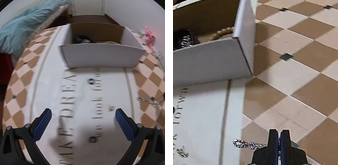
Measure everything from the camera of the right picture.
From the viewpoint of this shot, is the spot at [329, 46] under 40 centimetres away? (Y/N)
Y
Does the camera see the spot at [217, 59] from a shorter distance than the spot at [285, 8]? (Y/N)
Y
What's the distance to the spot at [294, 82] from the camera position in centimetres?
around 20.4 centimetres
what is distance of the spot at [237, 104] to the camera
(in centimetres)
around 20.6 centimetres
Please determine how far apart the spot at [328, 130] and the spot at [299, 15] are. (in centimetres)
around 20.4 centimetres
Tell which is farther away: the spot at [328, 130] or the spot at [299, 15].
the spot at [299, 15]
